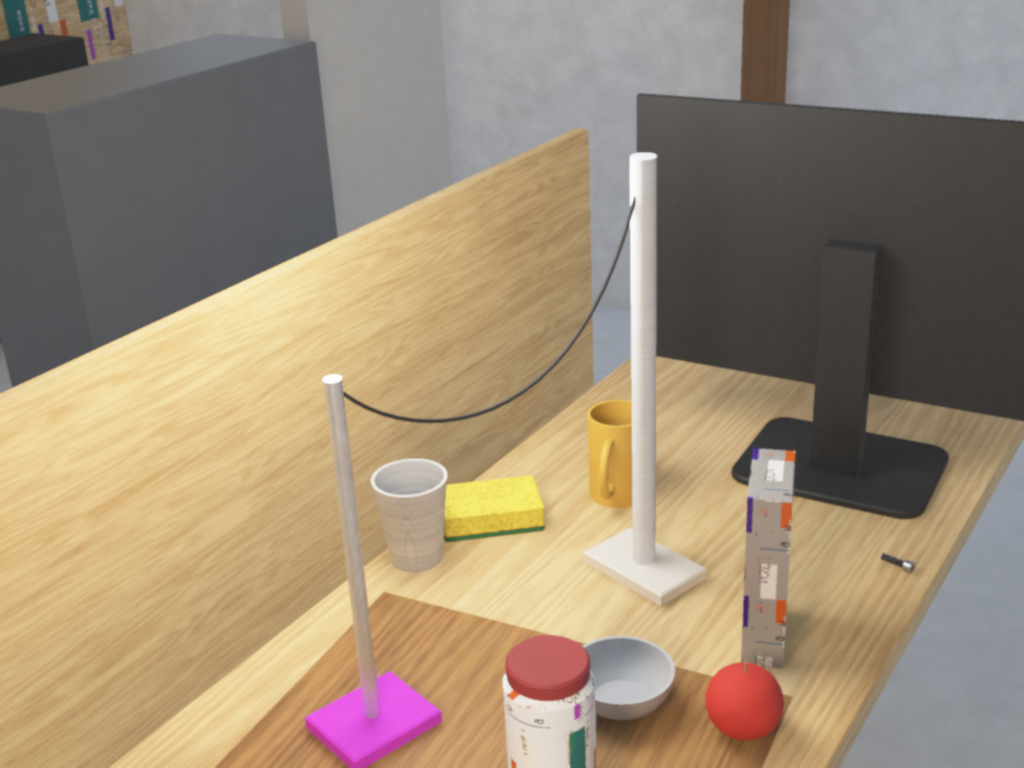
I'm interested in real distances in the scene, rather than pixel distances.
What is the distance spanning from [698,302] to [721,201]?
0.128m

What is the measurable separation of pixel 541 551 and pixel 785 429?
0.384 metres

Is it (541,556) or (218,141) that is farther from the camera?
(218,141)

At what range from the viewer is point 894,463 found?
1.442 meters

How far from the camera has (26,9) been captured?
364.3 centimetres

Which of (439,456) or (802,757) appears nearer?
(802,757)

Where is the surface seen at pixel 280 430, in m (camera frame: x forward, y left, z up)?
(1.402, 0.260, -0.052)

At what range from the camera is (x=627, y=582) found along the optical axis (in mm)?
1257

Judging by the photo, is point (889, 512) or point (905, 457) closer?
point (889, 512)

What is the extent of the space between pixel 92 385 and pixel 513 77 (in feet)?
8.508

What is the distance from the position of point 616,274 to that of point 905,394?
92.55 inches

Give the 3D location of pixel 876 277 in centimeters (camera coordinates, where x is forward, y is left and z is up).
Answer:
(132.6, -38.7, 11.3)

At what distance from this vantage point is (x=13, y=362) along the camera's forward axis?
2.313 metres

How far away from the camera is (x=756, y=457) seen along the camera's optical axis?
1131mm

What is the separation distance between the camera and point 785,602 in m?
1.104

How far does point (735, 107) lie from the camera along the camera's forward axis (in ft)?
4.399

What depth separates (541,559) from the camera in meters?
1.316
